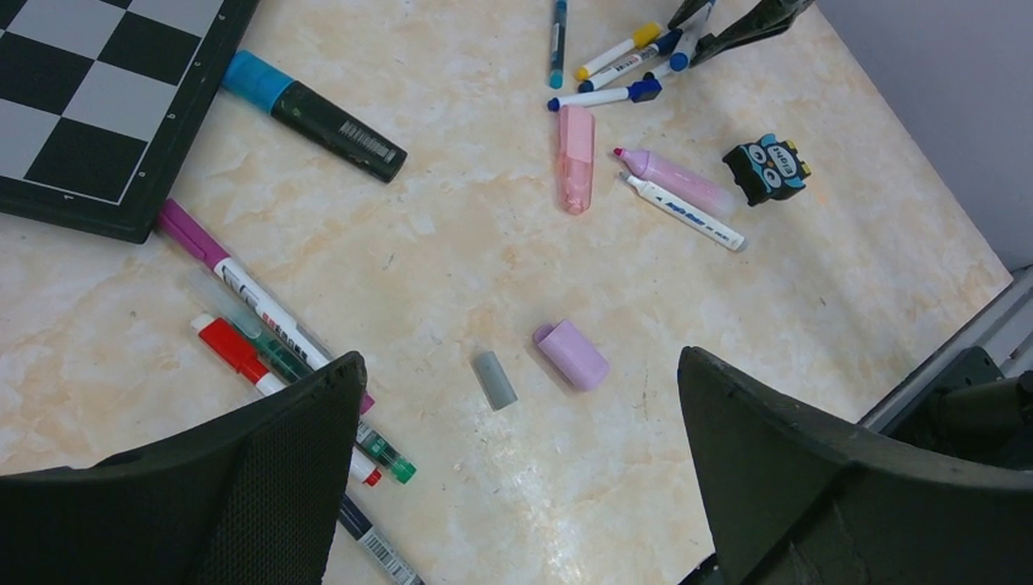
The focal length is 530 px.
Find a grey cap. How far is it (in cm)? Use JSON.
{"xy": [489, 372], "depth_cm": 28.4}
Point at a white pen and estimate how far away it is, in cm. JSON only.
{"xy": [654, 194], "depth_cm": 37.9}
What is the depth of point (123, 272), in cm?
24.3
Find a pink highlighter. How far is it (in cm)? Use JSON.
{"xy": [575, 116], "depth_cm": 37.1}
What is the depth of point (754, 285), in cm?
39.4
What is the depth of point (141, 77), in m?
0.258
